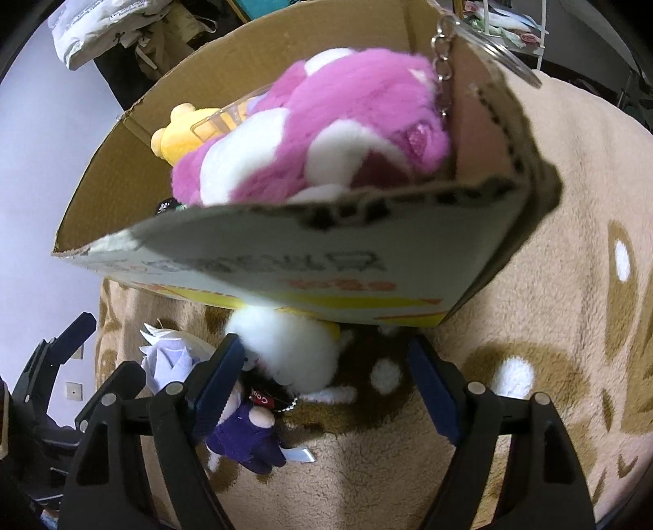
how far is it the spot at 299,482 to the spot at 244,82
(in cm)
Approx. 26.6 centimeters.

How much is the distance from the spot at 339,336 to the spot at 372,394, in cm?
Approx. 3.7 centimeters.

Now find how far the spot at 175,141 is from the spot at 427,474. (in cm)
Approx. 25.6 centimeters.

How far back from the lens is the spot at 339,336, in cm?
Approx. 13.4 centimeters.

